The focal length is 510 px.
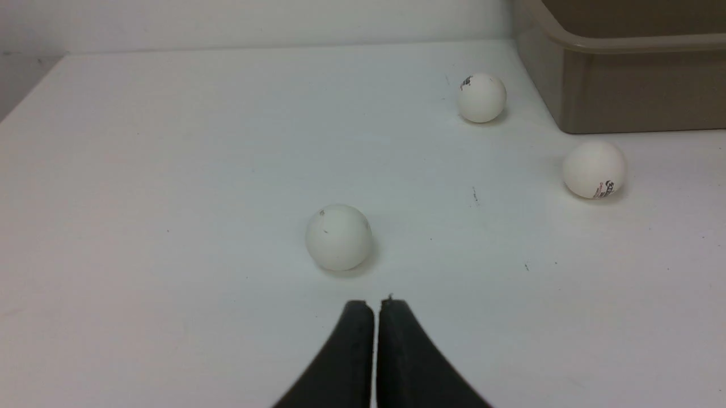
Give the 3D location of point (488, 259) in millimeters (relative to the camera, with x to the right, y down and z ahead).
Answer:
(76, 31, 319)

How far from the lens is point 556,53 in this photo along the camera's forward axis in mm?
374

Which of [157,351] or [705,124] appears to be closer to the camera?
[157,351]

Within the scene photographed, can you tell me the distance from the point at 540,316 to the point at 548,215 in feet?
0.28

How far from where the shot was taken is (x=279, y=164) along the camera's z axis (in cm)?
39.4

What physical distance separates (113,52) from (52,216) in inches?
10.55

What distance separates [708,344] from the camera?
274 mm

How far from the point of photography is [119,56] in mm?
534

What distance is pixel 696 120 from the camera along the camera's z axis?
39.4 centimetres

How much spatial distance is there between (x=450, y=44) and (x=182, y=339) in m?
0.41

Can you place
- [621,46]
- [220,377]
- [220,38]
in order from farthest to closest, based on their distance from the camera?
[220,38] > [621,46] > [220,377]

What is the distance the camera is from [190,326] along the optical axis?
0.28 metres

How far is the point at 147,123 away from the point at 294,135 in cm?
12.8

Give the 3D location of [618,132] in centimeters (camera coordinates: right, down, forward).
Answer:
(20.0, -6.1, 40.6)

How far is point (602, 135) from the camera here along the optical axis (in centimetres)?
41.0

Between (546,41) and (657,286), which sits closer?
(657,286)

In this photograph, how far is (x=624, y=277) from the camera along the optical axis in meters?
0.31

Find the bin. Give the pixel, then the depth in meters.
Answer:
(624, 85), 0.359 meters
